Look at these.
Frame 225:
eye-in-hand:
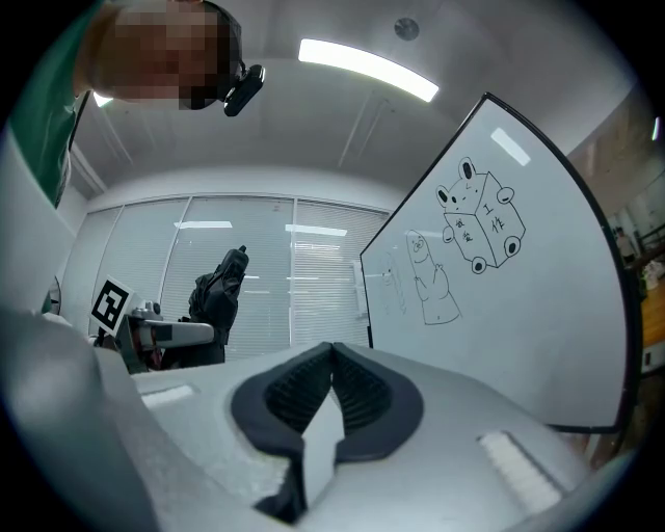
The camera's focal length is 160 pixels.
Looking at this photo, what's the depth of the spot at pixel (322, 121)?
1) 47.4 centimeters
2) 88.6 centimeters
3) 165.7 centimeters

3

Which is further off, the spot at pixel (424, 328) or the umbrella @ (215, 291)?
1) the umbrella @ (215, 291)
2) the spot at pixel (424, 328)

2

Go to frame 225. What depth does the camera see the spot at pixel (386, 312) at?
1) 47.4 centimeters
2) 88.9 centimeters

2

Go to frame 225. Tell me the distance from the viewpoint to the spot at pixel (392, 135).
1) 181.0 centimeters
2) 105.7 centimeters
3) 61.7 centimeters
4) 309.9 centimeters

1

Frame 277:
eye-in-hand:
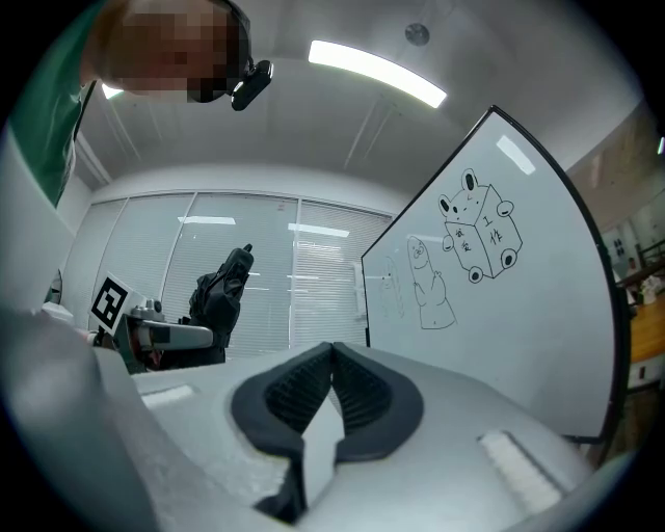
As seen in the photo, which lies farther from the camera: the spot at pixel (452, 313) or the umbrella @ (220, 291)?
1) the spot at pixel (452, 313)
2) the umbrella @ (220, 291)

1

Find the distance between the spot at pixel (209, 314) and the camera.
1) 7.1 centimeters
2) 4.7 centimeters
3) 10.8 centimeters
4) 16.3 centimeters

4

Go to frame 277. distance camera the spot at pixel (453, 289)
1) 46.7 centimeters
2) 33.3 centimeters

1

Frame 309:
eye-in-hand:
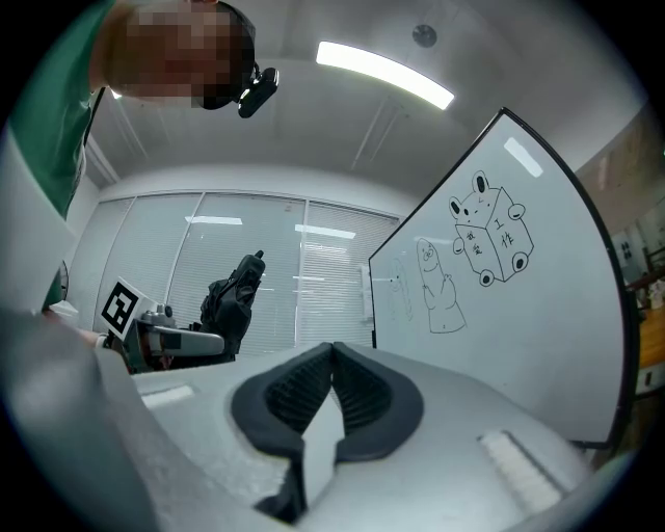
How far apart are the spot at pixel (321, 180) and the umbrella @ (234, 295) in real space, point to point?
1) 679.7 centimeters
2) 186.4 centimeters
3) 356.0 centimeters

2

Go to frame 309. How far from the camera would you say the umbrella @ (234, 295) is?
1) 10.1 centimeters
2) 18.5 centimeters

2

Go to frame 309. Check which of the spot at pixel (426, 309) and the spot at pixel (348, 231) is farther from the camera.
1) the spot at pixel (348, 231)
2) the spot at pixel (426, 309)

1

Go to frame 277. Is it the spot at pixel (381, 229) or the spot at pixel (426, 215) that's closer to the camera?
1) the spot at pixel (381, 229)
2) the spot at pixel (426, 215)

2

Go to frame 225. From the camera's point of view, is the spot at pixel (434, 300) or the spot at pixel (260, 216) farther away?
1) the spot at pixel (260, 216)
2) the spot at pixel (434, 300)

1

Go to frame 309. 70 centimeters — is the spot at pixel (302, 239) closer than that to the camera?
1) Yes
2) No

2

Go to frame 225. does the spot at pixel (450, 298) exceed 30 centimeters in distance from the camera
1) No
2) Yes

2

